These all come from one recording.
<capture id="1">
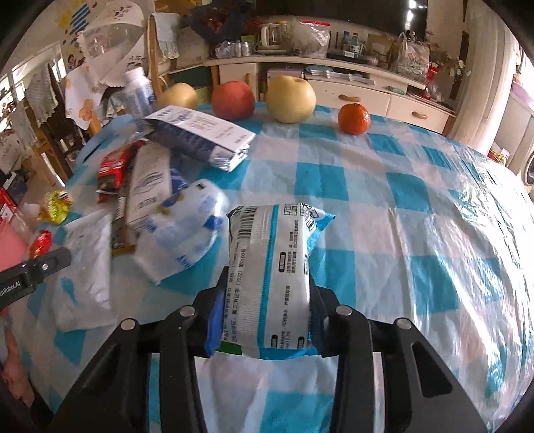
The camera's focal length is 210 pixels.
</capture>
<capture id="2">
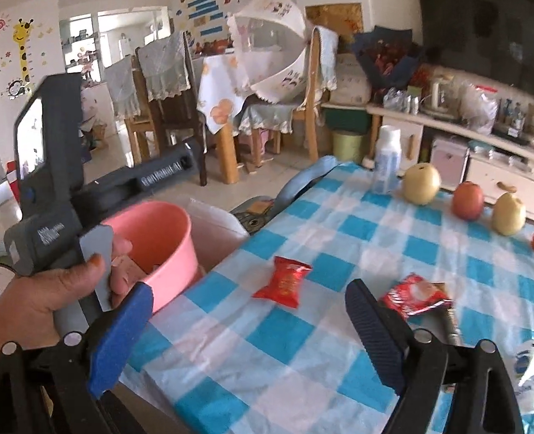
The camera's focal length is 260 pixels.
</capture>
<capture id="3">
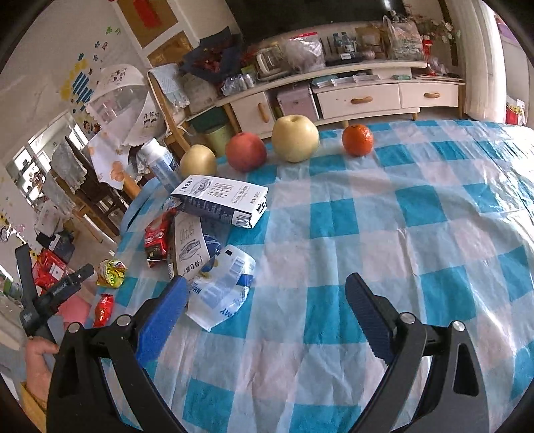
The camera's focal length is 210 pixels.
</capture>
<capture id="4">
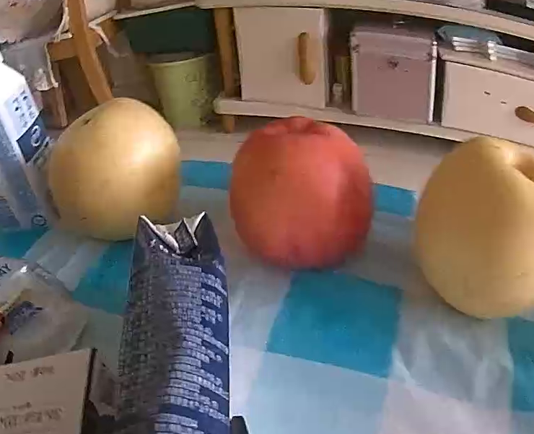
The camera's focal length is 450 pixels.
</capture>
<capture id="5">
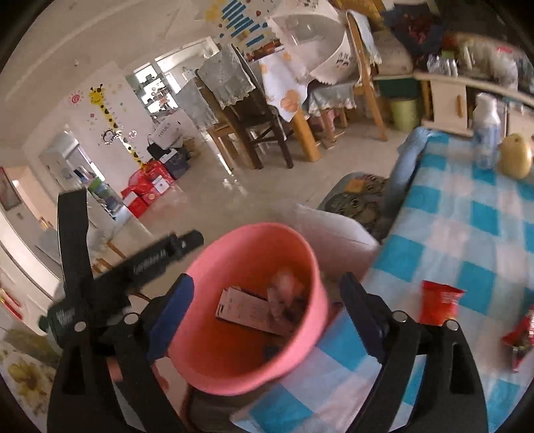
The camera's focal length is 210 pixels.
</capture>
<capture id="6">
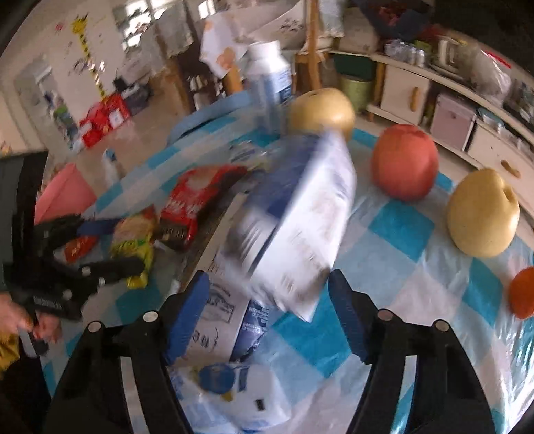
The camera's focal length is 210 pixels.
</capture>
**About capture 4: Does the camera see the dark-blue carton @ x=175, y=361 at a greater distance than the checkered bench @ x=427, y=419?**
Nope.

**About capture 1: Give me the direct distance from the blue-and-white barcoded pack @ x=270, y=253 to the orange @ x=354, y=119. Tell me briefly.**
Straight line: 26.0 cm.

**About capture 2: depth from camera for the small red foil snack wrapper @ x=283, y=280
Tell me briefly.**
Close to 29.3 cm.

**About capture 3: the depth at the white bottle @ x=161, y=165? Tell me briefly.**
Somewhere near 37.8 cm.

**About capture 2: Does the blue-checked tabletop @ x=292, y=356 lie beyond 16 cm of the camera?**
Yep.

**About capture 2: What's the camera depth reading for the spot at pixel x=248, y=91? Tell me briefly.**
132.4 cm, roughly.

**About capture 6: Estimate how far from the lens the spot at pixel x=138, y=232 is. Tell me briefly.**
Approximately 16.2 cm.

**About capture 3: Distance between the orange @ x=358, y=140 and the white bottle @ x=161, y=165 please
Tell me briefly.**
Straight line: 37.5 cm.

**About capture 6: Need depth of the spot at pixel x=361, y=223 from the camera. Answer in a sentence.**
Its depth is about 17.3 cm.

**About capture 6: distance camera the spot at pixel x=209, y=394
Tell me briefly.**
8.5 cm from the camera.

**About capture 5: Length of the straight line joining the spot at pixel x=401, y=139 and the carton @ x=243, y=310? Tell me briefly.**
Approximately 142.0 cm.

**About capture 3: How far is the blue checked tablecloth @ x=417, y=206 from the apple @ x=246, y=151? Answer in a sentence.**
They're about 27.4 cm apart.

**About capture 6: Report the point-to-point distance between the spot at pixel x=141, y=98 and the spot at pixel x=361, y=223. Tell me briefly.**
Just about 331.0 cm.

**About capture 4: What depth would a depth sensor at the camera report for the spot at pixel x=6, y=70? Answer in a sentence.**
It's 22.9 cm away.

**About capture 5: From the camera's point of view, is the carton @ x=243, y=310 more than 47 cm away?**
Nope.

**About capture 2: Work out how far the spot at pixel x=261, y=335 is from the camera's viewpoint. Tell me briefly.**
Approximately 25.7 cm.

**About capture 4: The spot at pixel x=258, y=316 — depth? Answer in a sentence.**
It's 19.9 cm away.

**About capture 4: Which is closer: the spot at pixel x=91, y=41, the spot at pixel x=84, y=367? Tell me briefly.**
The spot at pixel x=84, y=367.

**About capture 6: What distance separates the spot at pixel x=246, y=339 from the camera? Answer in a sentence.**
Its depth is about 11.0 cm.

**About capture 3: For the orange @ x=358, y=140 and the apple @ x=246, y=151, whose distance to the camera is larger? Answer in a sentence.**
The apple is the farther one.

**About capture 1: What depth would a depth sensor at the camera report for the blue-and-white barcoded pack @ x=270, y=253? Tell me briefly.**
Somewhere near 10.1 cm.

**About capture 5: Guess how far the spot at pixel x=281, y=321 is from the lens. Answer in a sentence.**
That's 32.1 cm.

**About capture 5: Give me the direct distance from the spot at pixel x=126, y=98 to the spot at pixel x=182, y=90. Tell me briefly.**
Looks like 189.1 cm.

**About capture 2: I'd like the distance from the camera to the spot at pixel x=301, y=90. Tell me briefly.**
136.1 cm, roughly.

